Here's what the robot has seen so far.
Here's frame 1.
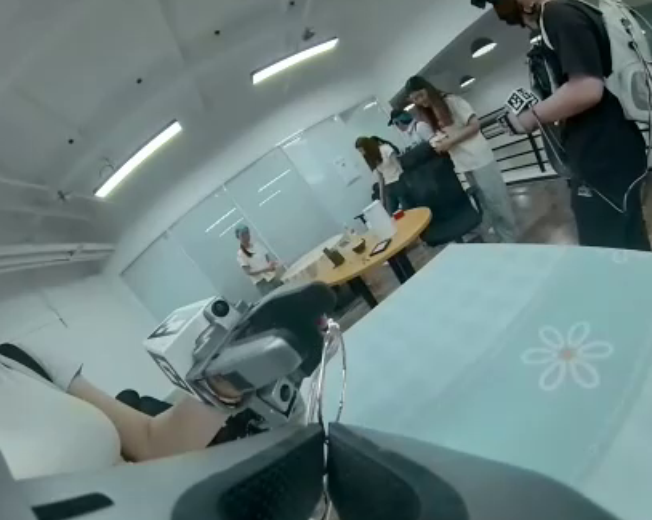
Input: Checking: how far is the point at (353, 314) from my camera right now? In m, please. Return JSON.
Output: {"result_m": 2.67}
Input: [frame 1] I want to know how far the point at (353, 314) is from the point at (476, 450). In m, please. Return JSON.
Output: {"result_m": 2.44}
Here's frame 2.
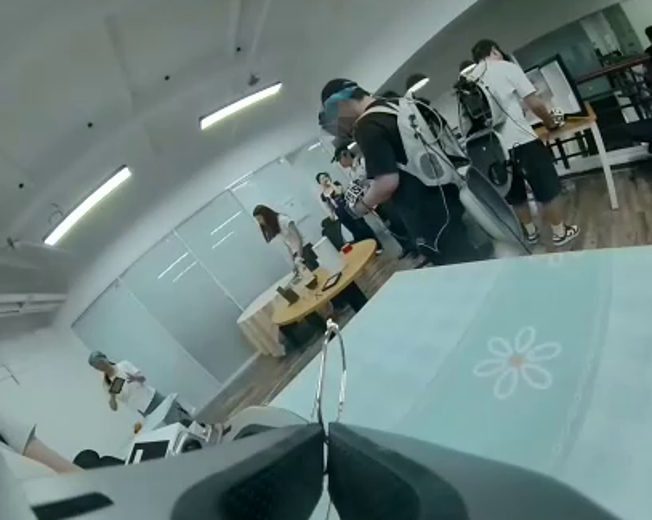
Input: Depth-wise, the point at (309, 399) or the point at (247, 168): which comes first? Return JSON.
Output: {"result": "point at (309, 399)"}
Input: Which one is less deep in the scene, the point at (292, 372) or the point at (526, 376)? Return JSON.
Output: {"result": "point at (526, 376)"}
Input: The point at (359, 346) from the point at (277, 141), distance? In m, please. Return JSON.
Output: {"result_m": 4.29}
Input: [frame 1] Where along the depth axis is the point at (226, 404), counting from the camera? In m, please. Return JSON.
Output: {"result_m": 0.19}
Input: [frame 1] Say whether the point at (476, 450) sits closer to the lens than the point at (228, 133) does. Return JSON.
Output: {"result": true}
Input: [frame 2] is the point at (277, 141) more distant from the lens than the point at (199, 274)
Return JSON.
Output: {"result": true}
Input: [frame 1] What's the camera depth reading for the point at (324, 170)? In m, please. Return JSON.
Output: {"result_m": 3.88}
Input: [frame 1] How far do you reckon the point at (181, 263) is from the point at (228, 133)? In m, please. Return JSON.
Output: {"result_m": 2.16}
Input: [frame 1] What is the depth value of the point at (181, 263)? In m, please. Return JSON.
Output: {"result_m": 3.53}
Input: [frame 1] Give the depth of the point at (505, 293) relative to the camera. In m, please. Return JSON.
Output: {"result_m": 0.50}
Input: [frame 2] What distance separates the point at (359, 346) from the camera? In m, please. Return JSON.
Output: {"result_m": 0.69}
